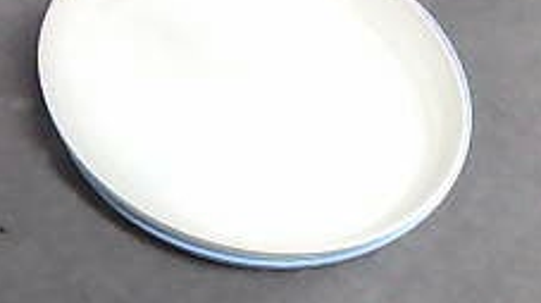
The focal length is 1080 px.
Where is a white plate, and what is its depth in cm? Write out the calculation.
Location: (253, 94)
Opposite edges: (48, 10), (453, 179)
Apparent size = √((453 - 48)² + (179 - 10)²) = 439 px
True size ≈ 20.6 cm
Distance = focal length · true size / apparent size = 1080 · 20.6 / 439 = 50.7 cm
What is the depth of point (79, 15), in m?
0.517
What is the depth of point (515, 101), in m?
0.584
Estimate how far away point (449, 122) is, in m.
0.537
